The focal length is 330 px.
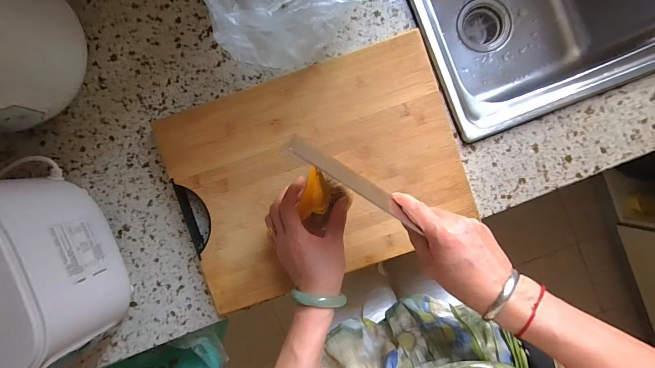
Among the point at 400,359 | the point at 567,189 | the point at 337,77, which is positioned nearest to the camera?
the point at 400,359

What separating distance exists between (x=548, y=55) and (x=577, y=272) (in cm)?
102.0

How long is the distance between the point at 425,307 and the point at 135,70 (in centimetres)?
53.7

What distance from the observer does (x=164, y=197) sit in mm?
493

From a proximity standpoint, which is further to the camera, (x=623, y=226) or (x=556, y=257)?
(x=556, y=257)

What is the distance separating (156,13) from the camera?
480 millimetres

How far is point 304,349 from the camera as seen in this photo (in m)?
0.352

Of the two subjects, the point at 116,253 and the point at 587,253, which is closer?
the point at 116,253

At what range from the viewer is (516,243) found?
54.59 inches

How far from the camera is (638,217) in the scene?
109.5cm

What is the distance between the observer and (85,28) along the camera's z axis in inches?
18.88

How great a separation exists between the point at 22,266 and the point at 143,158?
20.0 cm

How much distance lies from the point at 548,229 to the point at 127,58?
4.894 feet

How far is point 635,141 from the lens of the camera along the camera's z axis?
478 millimetres

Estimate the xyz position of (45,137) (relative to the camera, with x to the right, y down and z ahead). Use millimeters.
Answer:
(-422, -70, 491)

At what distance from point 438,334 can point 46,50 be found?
0.582 metres

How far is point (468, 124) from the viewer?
0.476 metres

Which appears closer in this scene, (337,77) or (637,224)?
(337,77)

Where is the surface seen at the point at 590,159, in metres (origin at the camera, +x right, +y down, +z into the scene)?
(0.385, -0.036, 0.481)

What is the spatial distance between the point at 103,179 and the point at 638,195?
147.8 centimetres

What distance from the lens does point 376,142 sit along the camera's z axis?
1.509ft

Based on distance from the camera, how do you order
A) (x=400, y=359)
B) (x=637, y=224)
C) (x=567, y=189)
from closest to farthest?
(x=400, y=359), (x=637, y=224), (x=567, y=189)

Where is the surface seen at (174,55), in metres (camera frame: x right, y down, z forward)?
(-0.225, -0.189, 0.483)
